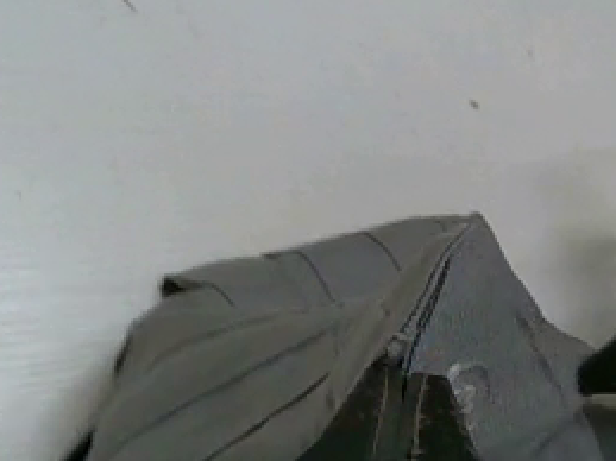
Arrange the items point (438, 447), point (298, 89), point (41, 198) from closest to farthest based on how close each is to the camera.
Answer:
point (438, 447), point (41, 198), point (298, 89)

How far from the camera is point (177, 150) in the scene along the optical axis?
1.428 feet

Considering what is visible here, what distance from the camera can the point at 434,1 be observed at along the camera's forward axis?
559 mm

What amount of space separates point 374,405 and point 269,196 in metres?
0.330

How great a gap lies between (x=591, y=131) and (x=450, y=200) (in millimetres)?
144

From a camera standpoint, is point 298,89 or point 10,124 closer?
point 10,124

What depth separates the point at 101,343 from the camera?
385 millimetres

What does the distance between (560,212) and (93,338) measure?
29.4 centimetres

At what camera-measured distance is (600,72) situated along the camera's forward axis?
621 millimetres

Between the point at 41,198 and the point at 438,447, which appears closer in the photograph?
the point at 438,447

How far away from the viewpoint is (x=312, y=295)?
425mm

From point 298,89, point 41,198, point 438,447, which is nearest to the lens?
point 438,447

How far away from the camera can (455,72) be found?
54.8 centimetres

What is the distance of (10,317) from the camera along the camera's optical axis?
1.221ft

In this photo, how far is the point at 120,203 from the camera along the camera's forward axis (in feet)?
1.350

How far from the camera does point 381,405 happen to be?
12.4 centimetres

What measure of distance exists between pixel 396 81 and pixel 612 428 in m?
0.225

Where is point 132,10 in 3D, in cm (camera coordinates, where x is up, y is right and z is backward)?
(10.0, -7.9, -45.0)

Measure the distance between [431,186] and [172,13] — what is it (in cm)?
15.8

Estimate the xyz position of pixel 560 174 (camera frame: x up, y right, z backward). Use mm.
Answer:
(35, 155, -563)

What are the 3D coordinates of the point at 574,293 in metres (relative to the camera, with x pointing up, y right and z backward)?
(-0.037, 0.156, -0.532)

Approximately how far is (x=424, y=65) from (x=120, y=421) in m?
0.280
